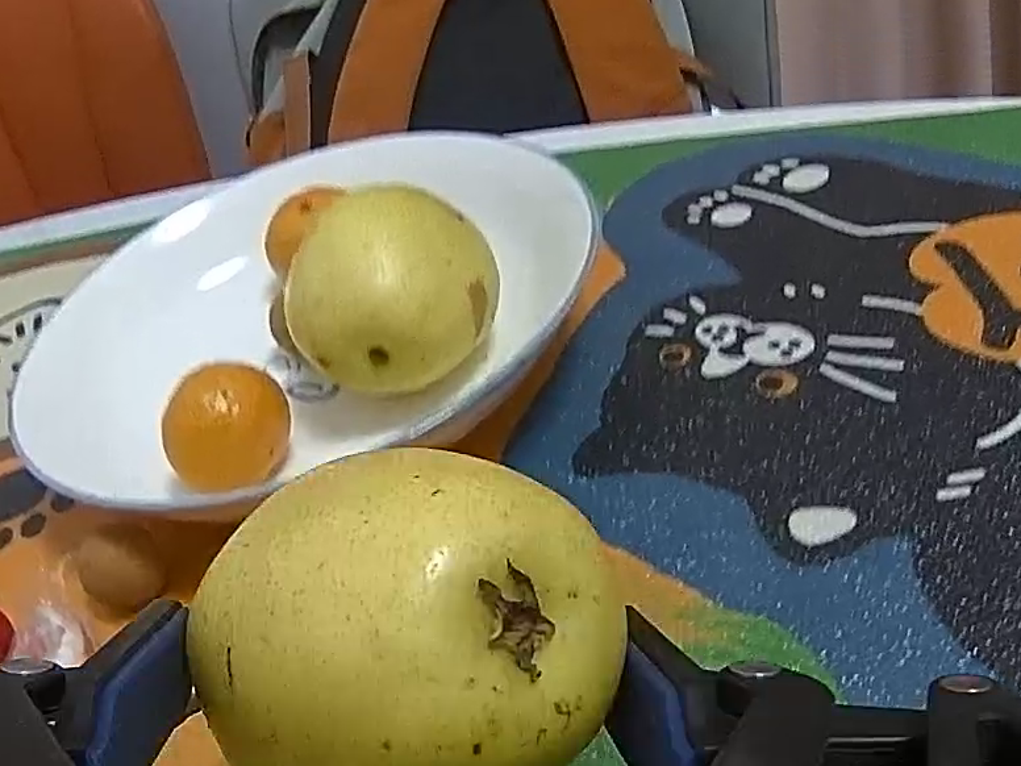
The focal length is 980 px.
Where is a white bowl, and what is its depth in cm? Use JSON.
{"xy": [182, 296], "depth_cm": 39.3}
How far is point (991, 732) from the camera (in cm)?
7.7
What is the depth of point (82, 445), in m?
0.32
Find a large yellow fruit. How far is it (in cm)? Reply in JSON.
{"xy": [408, 635], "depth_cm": 10.7}
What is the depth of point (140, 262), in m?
0.40
